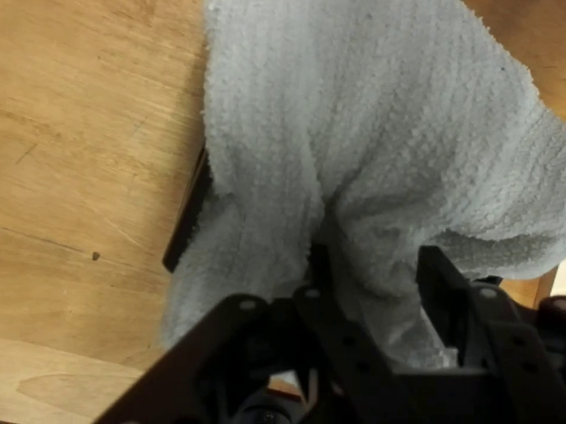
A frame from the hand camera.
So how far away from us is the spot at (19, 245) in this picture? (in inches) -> 11.3
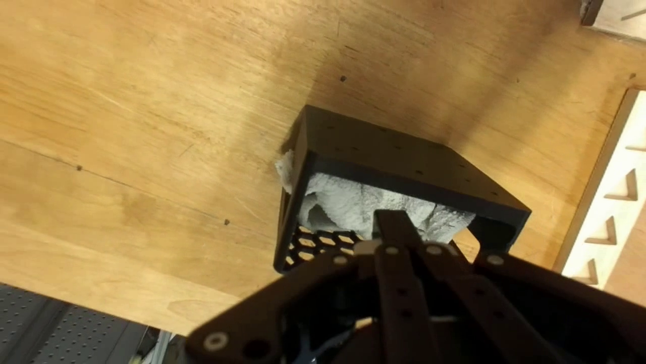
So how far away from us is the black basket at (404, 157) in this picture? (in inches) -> 9.5
